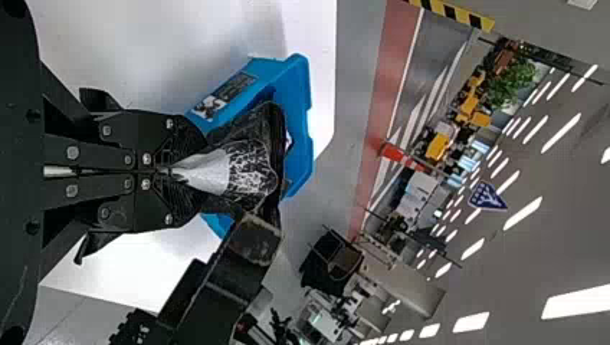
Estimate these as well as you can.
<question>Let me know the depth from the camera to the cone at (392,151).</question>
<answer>about 500.3 centimetres</answer>
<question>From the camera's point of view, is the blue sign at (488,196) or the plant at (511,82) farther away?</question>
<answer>the plant</answer>
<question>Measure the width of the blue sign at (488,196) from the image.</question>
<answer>about 38.9 centimetres</answer>
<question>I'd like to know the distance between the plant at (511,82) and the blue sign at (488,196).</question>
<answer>about 661.3 centimetres</answer>
